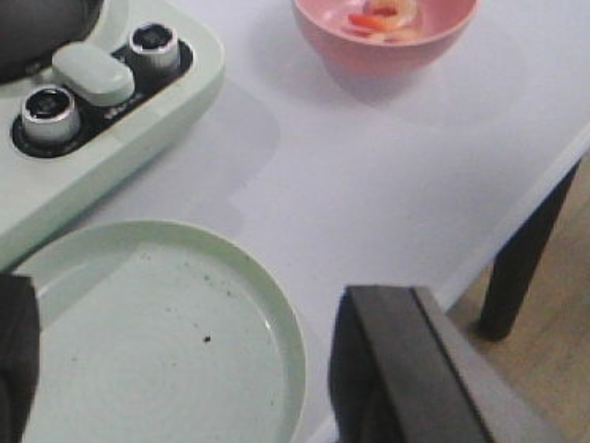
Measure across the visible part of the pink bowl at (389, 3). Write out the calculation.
Physical span ≈ 12.9 cm
Endpoints: (293, 3), (476, 3)
Span in the image = 476 − 293 = 183 px
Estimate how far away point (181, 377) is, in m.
0.426
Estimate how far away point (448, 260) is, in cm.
47.3
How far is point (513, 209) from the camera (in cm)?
49.7
